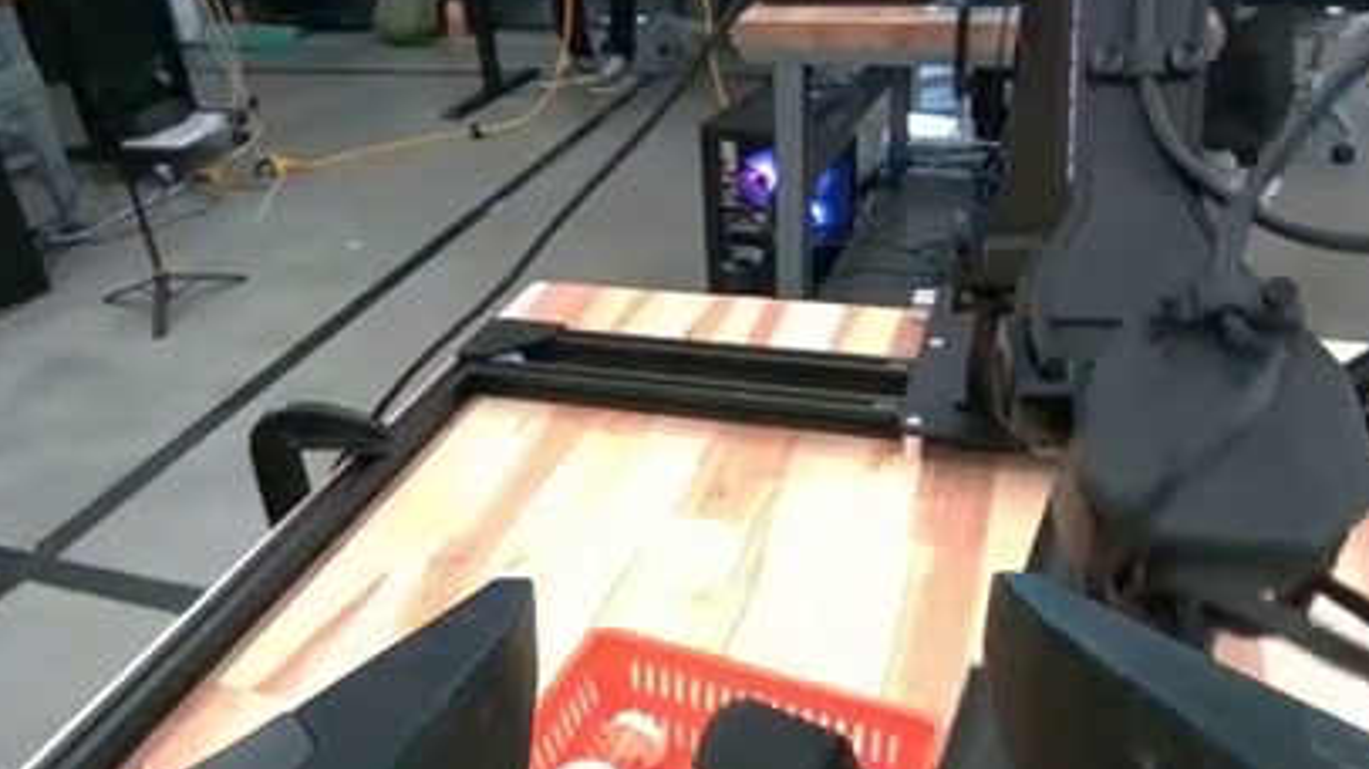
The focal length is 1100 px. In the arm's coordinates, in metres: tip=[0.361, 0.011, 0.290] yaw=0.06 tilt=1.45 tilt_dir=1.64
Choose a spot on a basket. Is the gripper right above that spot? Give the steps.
Basket: pixel (632, 676)
Where the gripper would land: below the picture
Error right in the picture ≈ -0.037 m
Error up in the picture ≈ 0.280 m
Picture right, in the arm's axes = (cos(yaw), sin(yaw)) = (cos(0.06), sin(0.06)) = (0.998, 0.060)
Picture up, in the arm's axes = (-sin(yaw), cos(yaw)) = (-0.060, 0.998)
Move = error right · picture right + error up · picture up = -0.037 · (0.998, 0.060) + 0.280 · (-0.060, 0.998) = (-0.054, 0.277) m
Target = tip + move = (0.361, 0.011) + (-0.054, 0.277) = (0.307, 0.288) m
Length of the move = √((-0.054)² + 0.277²) = 0.282 m
Lined up (within 0.02 m)? 0.282 ≥ 0.02, so no
